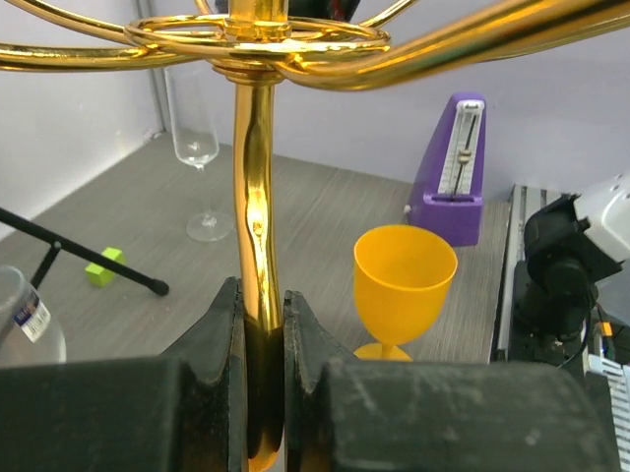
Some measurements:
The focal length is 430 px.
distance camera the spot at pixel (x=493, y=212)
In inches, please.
27.8 inches
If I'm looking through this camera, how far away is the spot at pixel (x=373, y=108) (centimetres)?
77.0 centimetres
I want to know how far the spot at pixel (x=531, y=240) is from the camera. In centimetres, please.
45.2 centimetres
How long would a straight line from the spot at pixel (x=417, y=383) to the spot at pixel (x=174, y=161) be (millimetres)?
845 millimetres
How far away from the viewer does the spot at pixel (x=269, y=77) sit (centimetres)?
9.3 centimetres
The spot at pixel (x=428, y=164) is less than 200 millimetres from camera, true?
No
